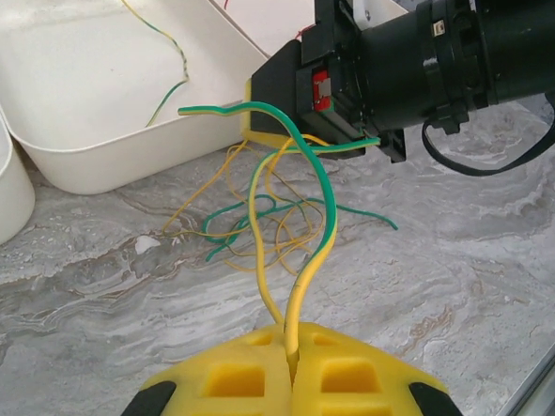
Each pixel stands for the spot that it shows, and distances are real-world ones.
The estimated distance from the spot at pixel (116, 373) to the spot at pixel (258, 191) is 8 in.
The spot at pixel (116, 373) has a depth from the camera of 11 in.
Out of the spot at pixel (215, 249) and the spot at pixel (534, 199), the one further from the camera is the spot at pixel (534, 199).
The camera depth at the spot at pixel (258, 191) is 16 in.
